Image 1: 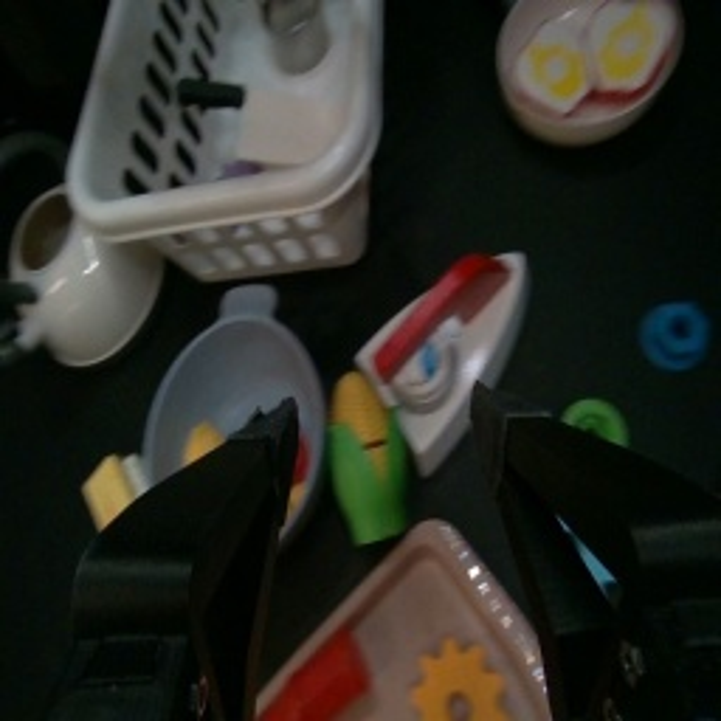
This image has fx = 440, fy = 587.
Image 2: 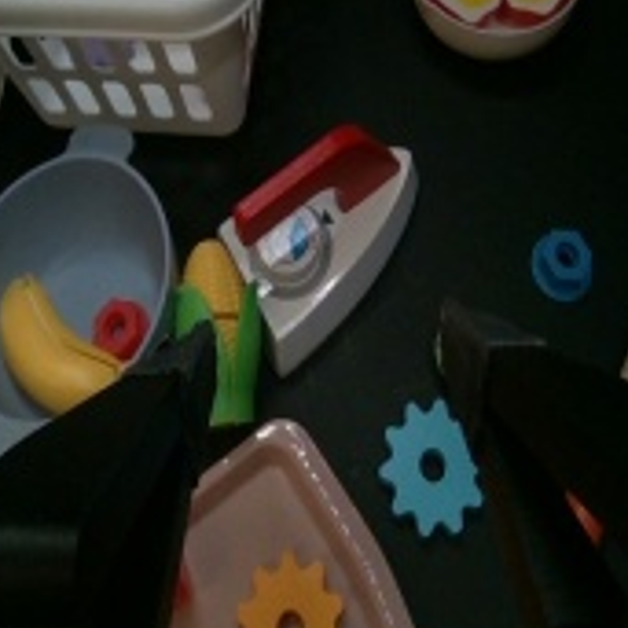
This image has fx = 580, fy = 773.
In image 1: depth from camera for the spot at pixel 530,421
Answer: 0.112 meters
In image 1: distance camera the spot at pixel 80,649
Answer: 0.070 meters
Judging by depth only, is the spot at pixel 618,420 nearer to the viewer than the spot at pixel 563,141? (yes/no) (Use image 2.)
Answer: Yes
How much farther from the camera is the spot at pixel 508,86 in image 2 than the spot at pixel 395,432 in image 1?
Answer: 0.118 meters
